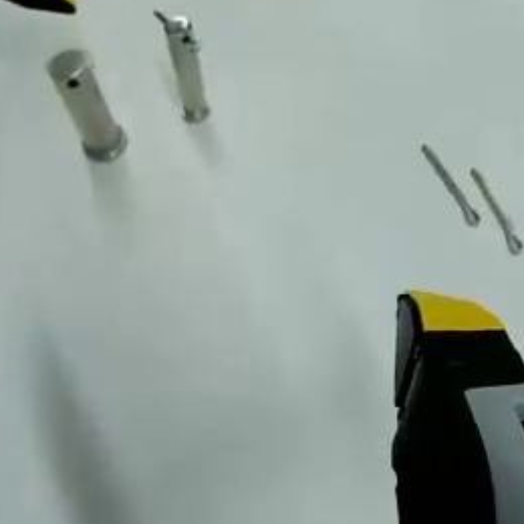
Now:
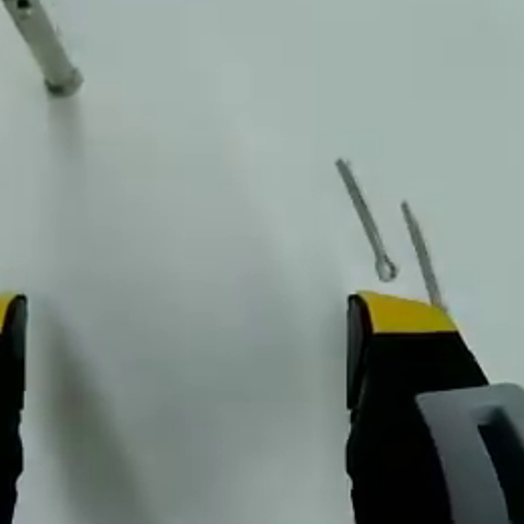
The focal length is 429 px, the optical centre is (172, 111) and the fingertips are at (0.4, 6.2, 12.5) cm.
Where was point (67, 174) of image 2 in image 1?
[223, 184]
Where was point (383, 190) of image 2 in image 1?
[458, 163]
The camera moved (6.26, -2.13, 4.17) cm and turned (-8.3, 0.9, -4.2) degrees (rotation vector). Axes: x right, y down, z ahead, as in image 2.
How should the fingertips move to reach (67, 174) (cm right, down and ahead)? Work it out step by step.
Match in image 1: (223, 184)
Lens distortion: small
Without the rotation = (223, 184) rotated by (8.3, -0.9, 4.2) degrees = (212, 124)
Parallax in x = 212 - 67 = 145 px
Pixels from centre = 212 - 172 = 40 px
Depth = (focal length * move right - pixels from centre * move ahead) / parallax = (429 * 6.26 - 40 * 4.17) / 145 = (2685.54 - 166.8) / 145 = 2518.74 / 145 = 17.4 cm
Right of the camera = (x - centre x) * depth / focal length = (67 - 172) * 17.4 / 429 = -4.3 cm
Down from the camera = (y - centre y) * depth / focal length = (174 - 111) * 17.4 / 429 = 2.6 cm
Offset = (right, down, depth) - fingertips = (-4.3, 2.6, 17.4) - (0.4, 6.2, 12.5) = (-4.7, -3.6, 4.9) cm
Between the fingers? no
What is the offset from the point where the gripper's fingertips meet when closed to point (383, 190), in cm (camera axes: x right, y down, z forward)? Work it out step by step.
Match in image 1: (458, 163)
Lens distortion: too large to triangulate
Depth by eye ≈ 15.5 cm
Right of the camera ≈ 8.5 cm
Down from the camera ≈ 3.2 cm
Offset = (right, down, depth) - fingertips = (8.5, 3.2, 15.5) - (0.4, 6.2, 12.5) = (8.1, -3.0, 3.0) cm
Between the fingers? no
